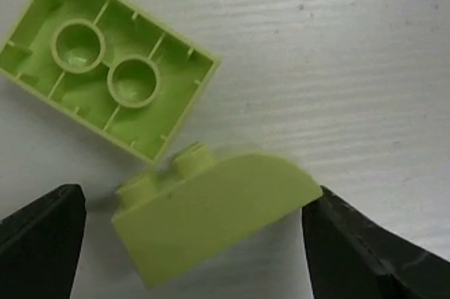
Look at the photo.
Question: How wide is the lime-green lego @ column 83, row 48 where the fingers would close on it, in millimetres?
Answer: 30 mm

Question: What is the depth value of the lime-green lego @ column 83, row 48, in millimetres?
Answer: 135 mm

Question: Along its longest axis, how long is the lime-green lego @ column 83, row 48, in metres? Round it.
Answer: 0.05 m

